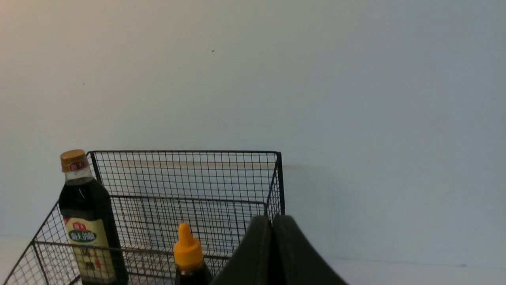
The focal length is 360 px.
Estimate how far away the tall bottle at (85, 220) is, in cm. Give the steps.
Physical size ~ 6.7 cm
Edges: (65, 225), (112, 214)
Apparent size = sqrt((112 - 65)**2 + (225 - 214)**2) = 48 px
Depth = focal length * physical size / apparent size = 360 * 6.7 / 48 = 50.2 cm
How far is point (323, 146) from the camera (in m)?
0.595
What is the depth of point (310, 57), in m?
0.539
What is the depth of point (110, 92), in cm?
64.9
